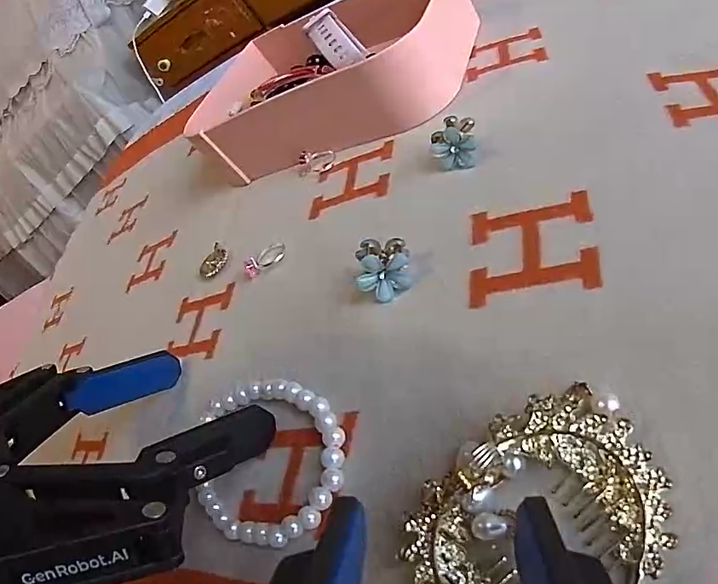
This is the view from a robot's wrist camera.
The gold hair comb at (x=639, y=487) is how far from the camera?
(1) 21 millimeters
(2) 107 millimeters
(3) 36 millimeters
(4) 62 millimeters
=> 2
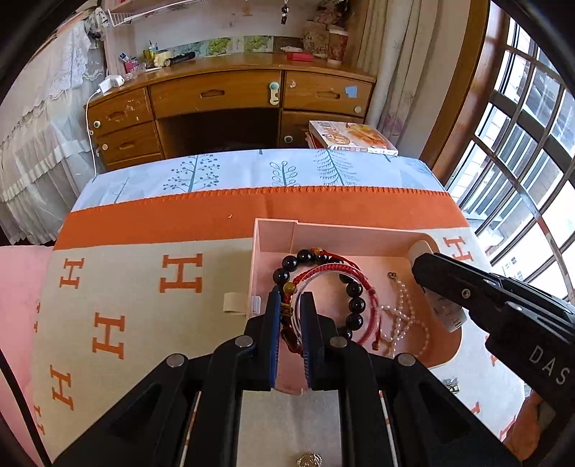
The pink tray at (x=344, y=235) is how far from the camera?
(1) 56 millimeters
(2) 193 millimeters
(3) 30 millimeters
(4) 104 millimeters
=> 2
